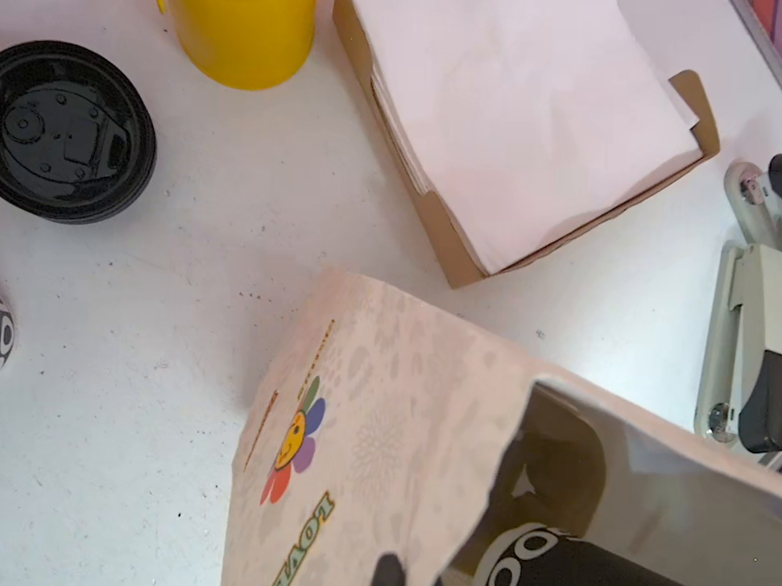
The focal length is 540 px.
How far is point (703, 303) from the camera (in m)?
0.434
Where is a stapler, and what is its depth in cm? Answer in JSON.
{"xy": [781, 300], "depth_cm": 40.4}
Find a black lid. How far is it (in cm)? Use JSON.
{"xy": [51, 119], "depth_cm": 31.0}
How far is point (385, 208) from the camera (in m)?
0.382
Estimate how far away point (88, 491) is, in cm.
31.9
